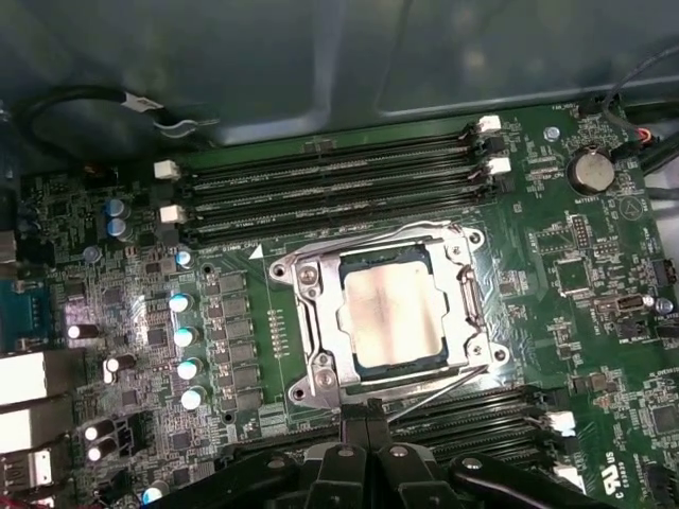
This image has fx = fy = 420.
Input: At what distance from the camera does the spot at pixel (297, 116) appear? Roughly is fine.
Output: 0.19 m
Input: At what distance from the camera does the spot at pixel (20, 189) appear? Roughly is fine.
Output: 0.19 m
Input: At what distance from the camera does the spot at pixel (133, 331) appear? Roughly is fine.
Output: 0.19 m
